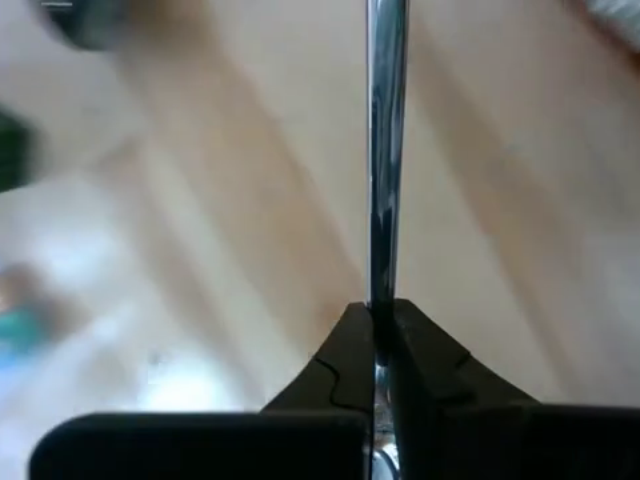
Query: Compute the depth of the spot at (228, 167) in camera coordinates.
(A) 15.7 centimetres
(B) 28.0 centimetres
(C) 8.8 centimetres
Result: A
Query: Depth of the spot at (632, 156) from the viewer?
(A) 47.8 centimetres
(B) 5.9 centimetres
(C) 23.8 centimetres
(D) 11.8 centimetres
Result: D
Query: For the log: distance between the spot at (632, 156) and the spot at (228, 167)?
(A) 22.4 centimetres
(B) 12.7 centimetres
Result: B
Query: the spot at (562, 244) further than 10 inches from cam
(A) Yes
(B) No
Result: B
